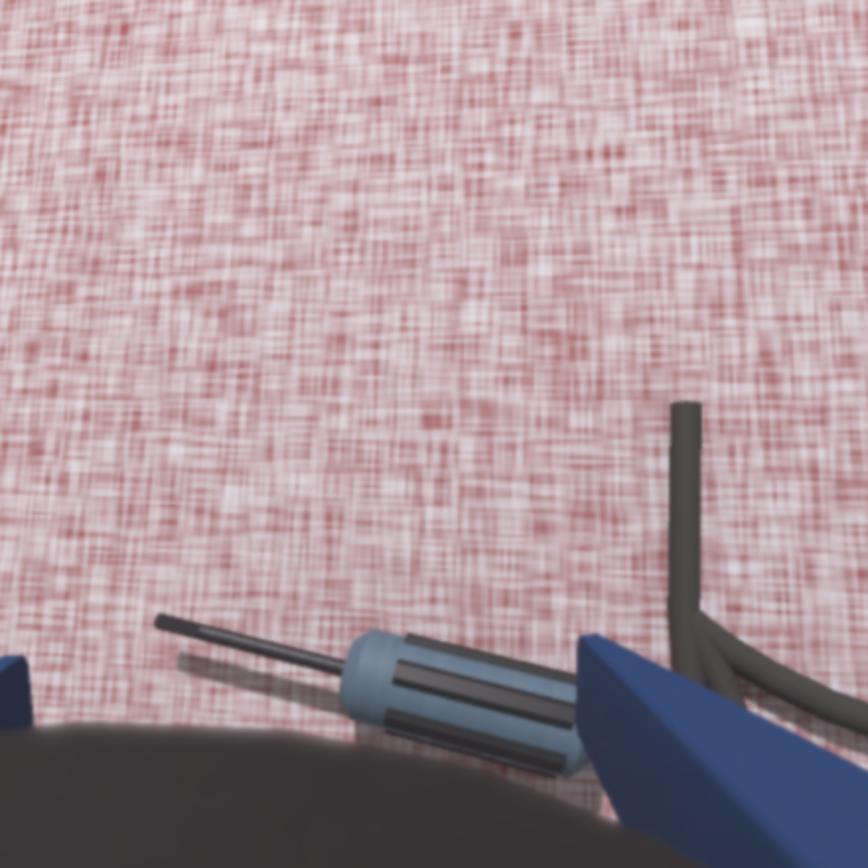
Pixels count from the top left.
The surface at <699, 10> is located 17.1 cm from the end effector's fingertips.
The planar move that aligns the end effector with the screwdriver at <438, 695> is 2.2 cm right and 1.1 cm down.
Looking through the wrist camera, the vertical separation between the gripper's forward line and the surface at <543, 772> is 2.7 cm down.
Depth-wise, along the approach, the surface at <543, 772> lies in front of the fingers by 1.9 cm.
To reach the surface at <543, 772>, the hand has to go right.
